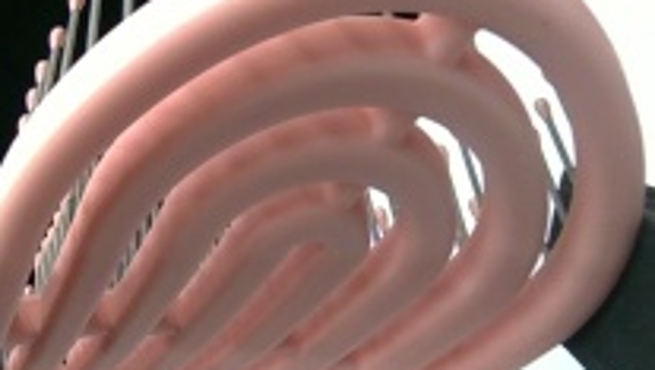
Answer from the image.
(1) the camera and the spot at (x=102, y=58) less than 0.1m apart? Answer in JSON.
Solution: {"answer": true}
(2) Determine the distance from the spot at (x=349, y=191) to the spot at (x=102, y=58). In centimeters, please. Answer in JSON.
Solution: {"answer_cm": 3.4}
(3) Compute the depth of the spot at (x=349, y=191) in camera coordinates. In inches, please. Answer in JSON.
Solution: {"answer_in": 3.4}
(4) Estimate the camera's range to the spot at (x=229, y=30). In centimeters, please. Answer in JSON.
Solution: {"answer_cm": 6.6}
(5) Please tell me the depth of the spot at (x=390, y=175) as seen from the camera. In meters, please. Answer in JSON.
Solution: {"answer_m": 0.082}
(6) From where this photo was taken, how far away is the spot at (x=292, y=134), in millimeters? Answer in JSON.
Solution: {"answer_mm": 79}
